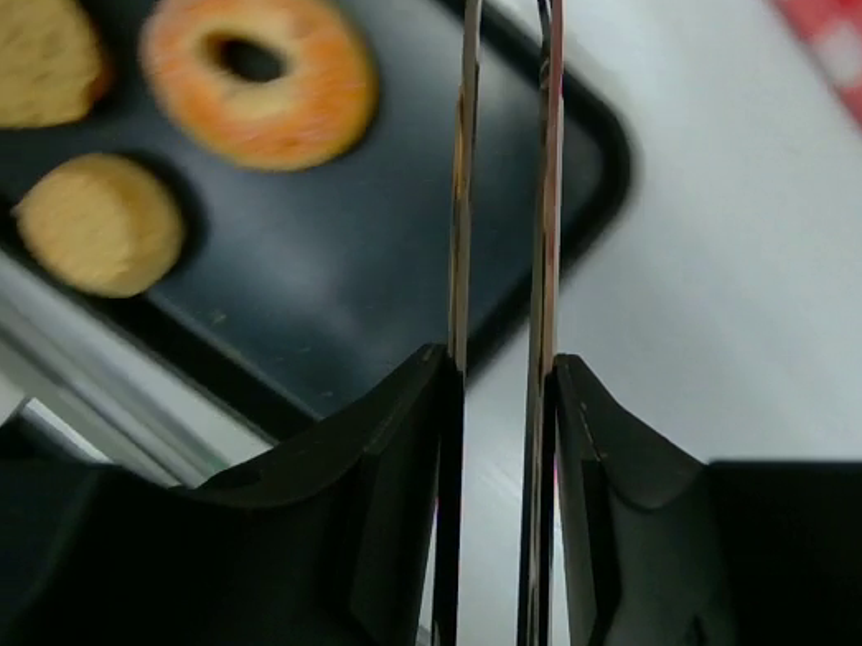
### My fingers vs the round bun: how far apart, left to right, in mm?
left: 183

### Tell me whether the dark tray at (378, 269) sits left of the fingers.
yes

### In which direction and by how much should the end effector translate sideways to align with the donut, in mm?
left: 116

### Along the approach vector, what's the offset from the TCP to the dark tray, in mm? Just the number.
136

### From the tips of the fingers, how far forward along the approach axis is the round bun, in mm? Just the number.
122

